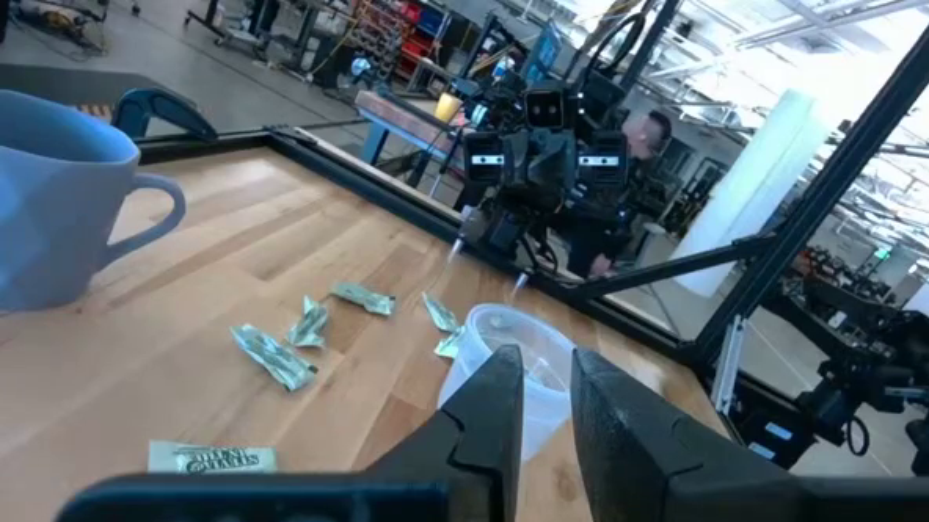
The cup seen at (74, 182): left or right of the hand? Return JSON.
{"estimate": "left"}
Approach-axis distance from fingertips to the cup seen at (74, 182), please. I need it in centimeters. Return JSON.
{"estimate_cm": 16.8}
